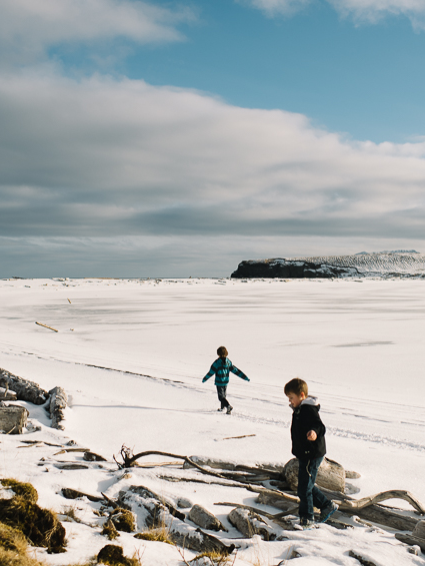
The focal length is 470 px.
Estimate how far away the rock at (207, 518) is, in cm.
435.2
